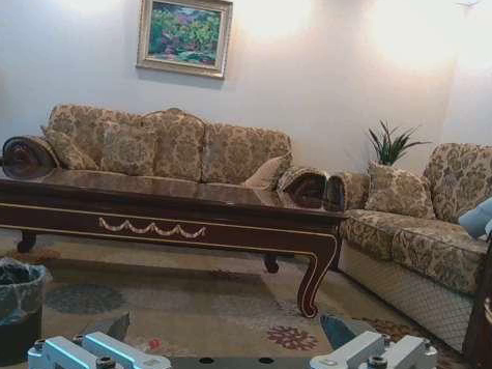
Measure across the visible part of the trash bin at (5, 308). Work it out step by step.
Physical span ≈ 35.0 cm
Edge pixels: (5, 258), (5, 365)
Span in the image = 365 - 258 = 107 px
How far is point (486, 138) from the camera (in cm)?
338.8
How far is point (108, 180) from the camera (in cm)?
200.9
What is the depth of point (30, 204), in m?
1.676
